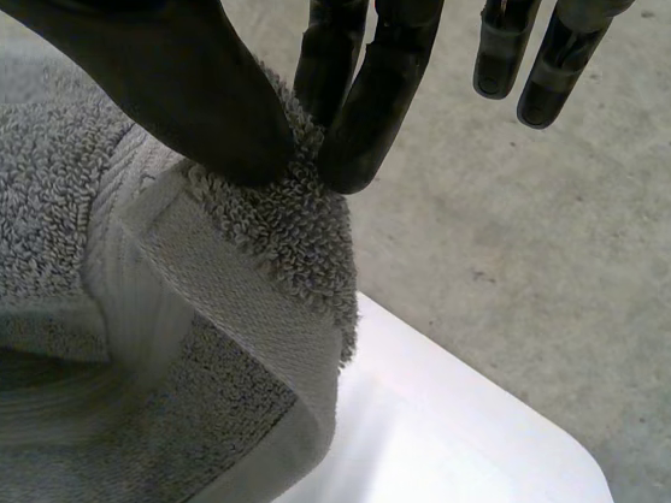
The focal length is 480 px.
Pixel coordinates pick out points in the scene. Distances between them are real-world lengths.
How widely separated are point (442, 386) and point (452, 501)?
16.6cm

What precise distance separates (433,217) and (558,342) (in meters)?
0.217

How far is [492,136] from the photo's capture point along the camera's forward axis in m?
0.555

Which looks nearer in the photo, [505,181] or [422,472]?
[422,472]

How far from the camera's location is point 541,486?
17.94 inches

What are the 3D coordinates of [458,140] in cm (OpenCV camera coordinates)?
(14.9, -13.5, 56.8)

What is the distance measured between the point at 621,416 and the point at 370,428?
1.203 ft

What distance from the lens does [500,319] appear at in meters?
0.594

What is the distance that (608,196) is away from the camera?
0.529 metres

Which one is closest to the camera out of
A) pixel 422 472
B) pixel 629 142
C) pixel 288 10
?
pixel 422 472

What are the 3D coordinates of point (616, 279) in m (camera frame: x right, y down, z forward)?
(0.328, 0.033, 0.544)

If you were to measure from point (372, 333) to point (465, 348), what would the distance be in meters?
0.143

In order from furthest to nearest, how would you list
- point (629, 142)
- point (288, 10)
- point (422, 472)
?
point (288, 10) > point (629, 142) > point (422, 472)

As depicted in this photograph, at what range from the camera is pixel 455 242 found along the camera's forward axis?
1.946ft

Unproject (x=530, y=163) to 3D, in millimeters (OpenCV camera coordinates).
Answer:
(229, -104, 548)

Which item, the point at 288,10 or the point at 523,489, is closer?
the point at 523,489

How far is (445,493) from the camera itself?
37.4 cm

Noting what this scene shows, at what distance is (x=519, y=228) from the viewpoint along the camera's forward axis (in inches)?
22.28

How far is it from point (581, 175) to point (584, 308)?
0.160 meters

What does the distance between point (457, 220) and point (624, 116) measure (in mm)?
217

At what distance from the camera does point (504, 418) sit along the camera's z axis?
541 mm

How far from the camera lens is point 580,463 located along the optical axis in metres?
0.537

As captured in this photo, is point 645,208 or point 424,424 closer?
point 424,424
